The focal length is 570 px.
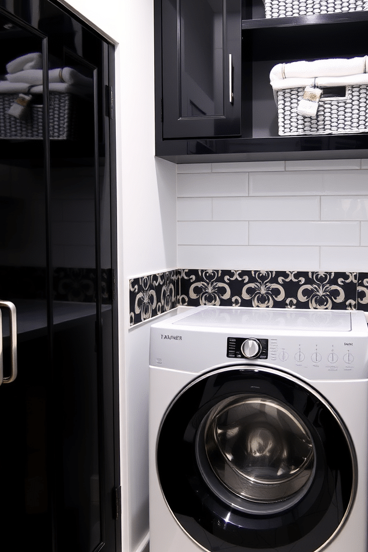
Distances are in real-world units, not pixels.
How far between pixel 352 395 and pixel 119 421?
74 centimetres

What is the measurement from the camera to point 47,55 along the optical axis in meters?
1.40

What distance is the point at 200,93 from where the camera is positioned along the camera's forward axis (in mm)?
2117

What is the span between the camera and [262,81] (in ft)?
7.66

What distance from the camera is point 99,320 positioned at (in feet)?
5.60

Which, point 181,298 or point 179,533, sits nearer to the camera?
point 179,533

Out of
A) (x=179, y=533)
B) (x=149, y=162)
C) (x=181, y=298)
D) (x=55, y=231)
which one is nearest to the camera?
(x=55, y=231)

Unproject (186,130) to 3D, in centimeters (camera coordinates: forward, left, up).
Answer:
(212, -1, 53)

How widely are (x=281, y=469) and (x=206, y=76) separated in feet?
4.59

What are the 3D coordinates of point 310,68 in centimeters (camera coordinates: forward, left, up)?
(193, -43, 70)

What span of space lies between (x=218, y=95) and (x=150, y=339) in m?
0.94

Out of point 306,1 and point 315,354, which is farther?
point 306,1

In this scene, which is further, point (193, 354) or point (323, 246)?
point (323, 246)

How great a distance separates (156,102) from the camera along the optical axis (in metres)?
2.14

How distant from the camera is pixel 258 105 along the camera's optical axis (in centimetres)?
235

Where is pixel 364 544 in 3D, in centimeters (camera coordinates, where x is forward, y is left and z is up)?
(159, -51, -76)

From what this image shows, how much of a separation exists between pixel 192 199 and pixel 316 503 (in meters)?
1.34

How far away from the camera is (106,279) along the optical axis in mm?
1759

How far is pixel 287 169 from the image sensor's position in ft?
7.67

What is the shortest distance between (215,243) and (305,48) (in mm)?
842

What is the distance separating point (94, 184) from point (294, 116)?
789 millimetres

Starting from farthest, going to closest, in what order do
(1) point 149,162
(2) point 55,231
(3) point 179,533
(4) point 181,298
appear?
(4) point 181,298 > (1) point 149,162 > (3) point 179,533 > (2) point 55,231

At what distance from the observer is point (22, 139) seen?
1.30 m
